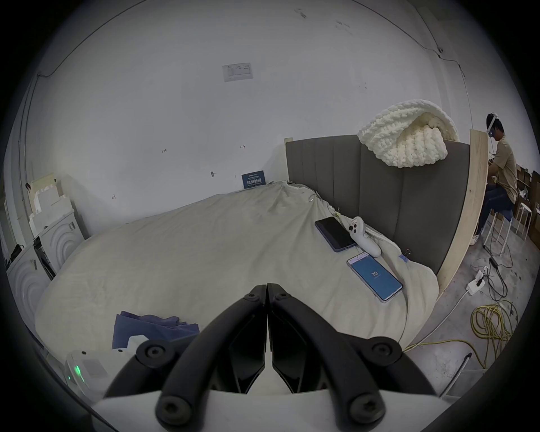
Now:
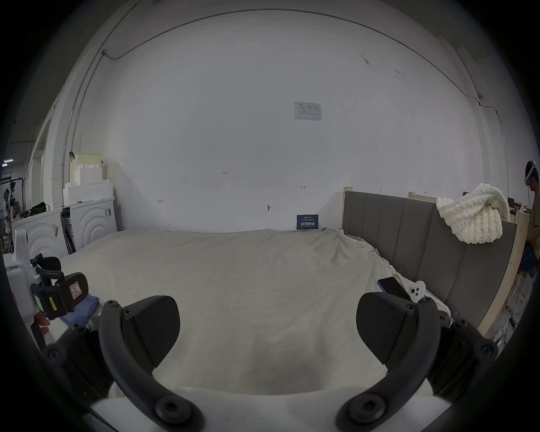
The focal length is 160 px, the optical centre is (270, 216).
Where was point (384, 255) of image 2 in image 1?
[325, 197]
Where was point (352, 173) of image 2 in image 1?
[292, 124]
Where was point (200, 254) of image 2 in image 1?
[152, 234]
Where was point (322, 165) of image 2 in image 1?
[258, 122]
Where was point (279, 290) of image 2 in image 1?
[216, 247]
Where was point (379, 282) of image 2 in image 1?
[316, 223]
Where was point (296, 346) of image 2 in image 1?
[226, 296]
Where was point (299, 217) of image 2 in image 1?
[244, 176]
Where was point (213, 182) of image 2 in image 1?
[155, 163]
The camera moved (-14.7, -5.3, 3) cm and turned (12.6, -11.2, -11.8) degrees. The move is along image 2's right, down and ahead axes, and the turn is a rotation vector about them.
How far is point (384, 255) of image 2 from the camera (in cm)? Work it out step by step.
Match in image 1: (325, 197)
Lens distortion: too large to triangulate
Estimated depth ≈ 60.3 cm
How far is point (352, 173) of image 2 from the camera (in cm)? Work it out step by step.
Match in image 1: (292, 124)
Lens distortion: too large to triangulate
Estimated depth ≈ 117.8 cm
